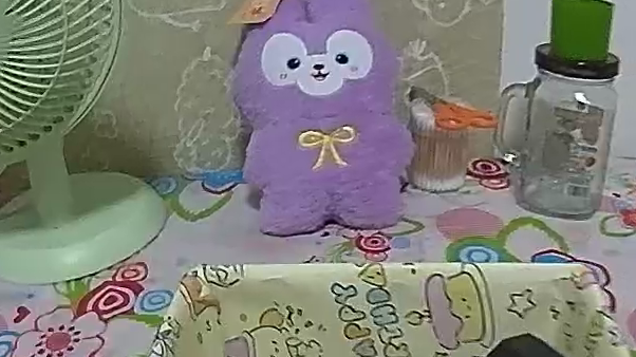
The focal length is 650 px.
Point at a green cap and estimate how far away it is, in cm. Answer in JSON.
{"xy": [581, 21], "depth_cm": 46.1}
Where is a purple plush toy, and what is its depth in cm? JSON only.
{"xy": [317, 73], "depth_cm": 50.1}
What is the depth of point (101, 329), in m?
0.424
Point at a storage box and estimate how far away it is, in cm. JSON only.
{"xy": [317, 331], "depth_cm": 31.4}
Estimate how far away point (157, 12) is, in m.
0.547
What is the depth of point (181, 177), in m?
0.625
